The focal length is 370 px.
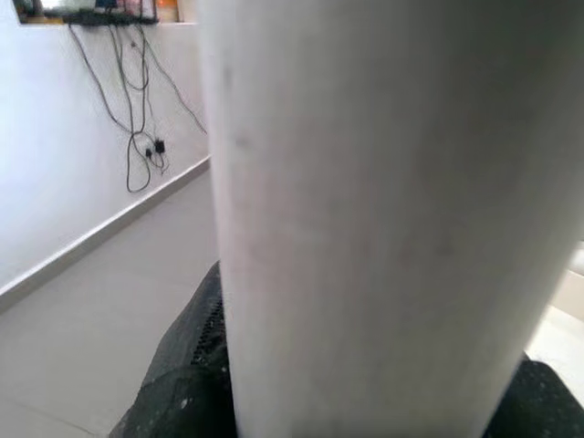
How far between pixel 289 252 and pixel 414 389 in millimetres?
31

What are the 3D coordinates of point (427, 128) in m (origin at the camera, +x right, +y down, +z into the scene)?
(0.014, -0.009, 0.038)

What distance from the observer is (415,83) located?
0.119 ft

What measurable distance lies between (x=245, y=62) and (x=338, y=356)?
0.04 meters

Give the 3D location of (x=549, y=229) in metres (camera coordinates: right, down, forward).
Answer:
(0.032, 0.001, 0.046)

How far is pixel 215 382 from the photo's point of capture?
0.06 metres

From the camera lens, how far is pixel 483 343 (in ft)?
0.18

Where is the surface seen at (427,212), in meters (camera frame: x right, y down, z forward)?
(0.015, -0.001, 0.041)

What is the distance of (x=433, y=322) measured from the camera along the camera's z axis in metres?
0.05

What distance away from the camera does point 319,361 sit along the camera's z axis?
54 millimetres

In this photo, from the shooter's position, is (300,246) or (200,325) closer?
(300,246)

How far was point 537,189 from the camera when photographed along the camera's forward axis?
0.04 meters

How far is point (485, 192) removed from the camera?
0.04m

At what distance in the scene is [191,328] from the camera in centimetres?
6.7

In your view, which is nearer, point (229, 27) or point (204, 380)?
point (229, 27)

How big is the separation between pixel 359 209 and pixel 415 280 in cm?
1.2

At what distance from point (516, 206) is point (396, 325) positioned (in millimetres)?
21

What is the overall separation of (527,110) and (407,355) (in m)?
0.03

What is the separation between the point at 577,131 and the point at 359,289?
0.03m

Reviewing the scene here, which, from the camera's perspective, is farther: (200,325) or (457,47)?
(200,325)

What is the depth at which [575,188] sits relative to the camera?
1.75 inches
